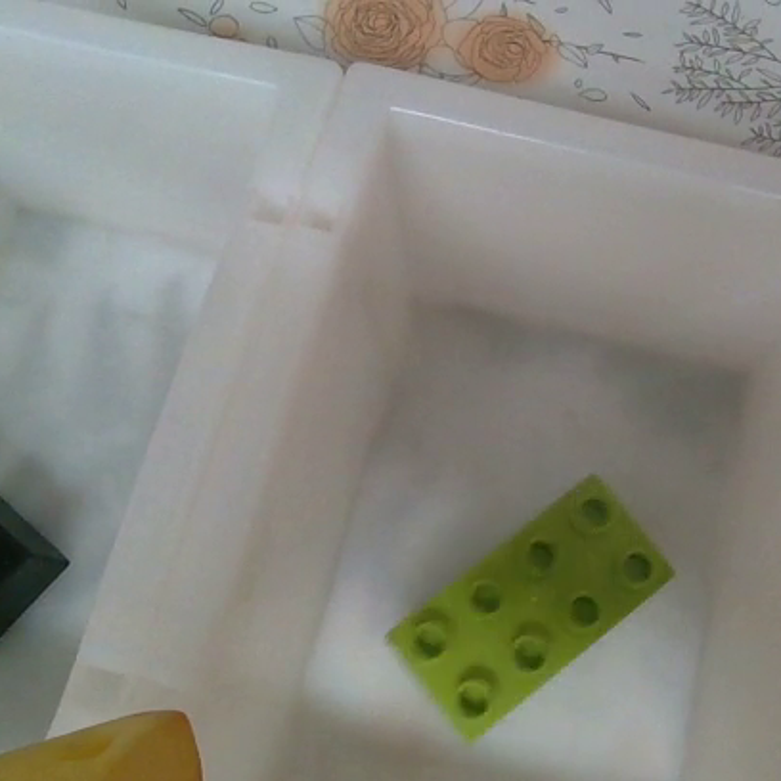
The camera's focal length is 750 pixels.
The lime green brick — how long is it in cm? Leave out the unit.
6.3
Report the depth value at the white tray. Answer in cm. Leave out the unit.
15.4
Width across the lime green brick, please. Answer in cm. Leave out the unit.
3.1
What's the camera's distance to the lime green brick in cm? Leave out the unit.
17.6
